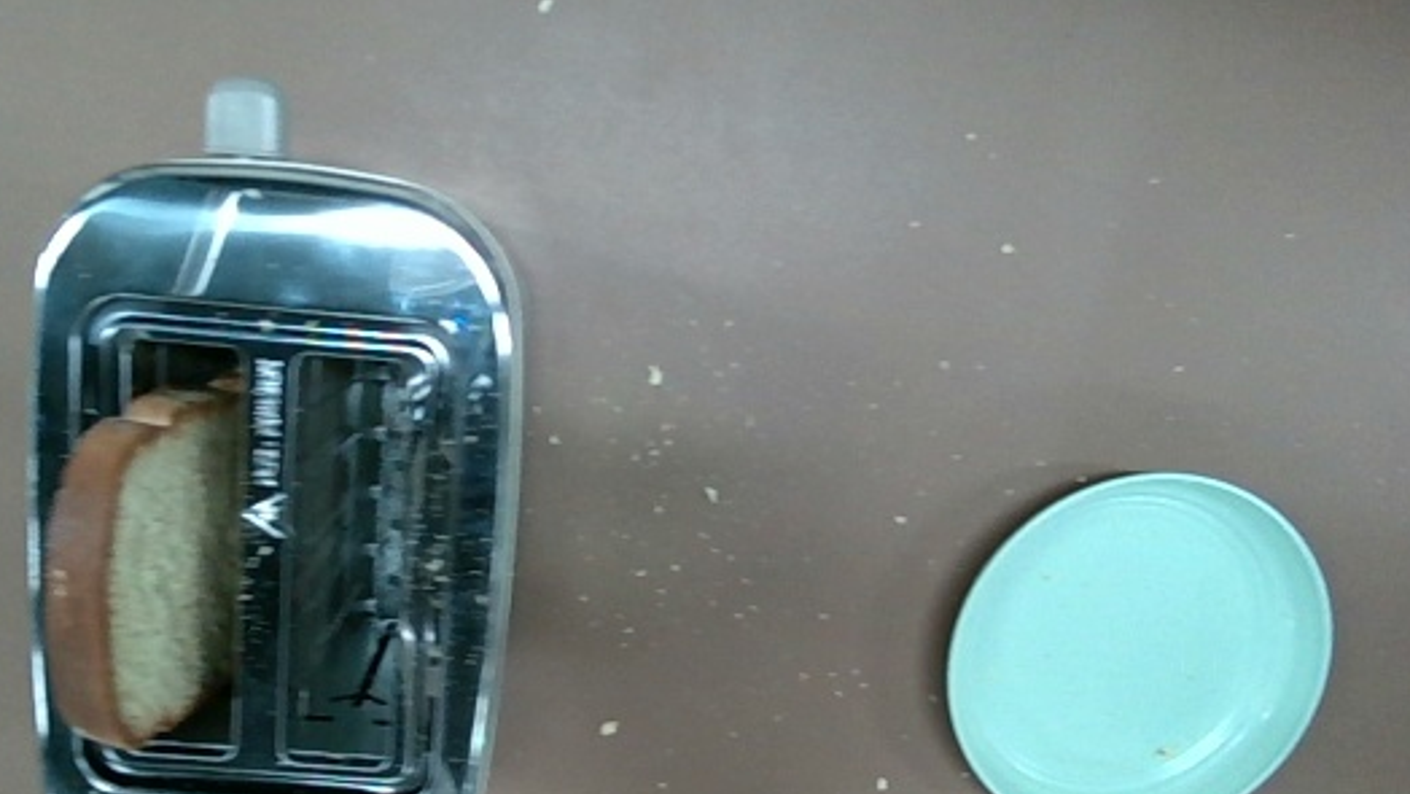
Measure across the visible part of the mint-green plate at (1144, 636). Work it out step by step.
Actual span ≈ 19.6 cm
Opposite edges: (951, 656), (1327, 656)
Span in pixels = 1327 - 951 = 376 px
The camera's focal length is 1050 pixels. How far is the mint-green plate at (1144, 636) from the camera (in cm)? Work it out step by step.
Depth = focal length × actual span / span in pixels = 1050 × 19.6 / 376 = 54.7 cm
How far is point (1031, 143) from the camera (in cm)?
49.5
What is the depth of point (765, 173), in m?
0.493
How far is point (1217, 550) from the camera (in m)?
0.530
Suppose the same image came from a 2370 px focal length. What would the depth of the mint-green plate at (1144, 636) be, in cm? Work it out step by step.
Depth = focal length × actual span / span in pixels = 2370 × 19.6 / 376 = 123.5 cm
